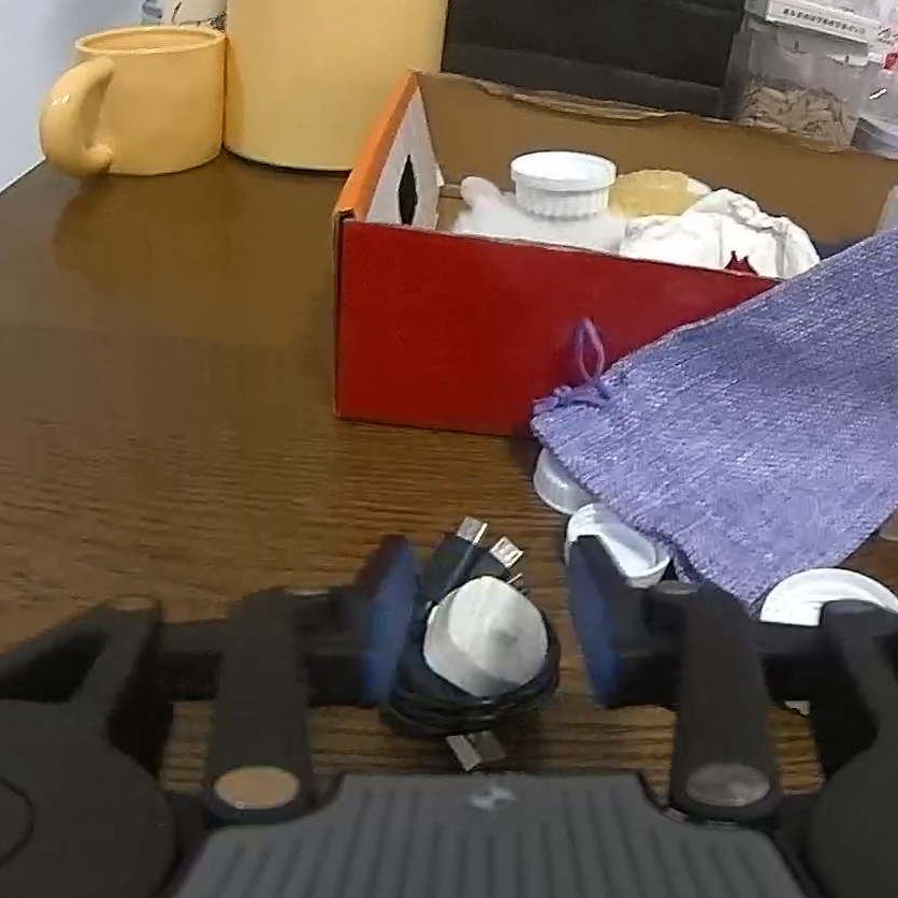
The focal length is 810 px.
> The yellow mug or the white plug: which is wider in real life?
yellow mug
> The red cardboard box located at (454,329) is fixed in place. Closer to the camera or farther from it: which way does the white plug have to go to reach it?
farther
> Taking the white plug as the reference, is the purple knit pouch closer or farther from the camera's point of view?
farther
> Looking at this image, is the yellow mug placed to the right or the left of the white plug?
left
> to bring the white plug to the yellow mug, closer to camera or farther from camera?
farther
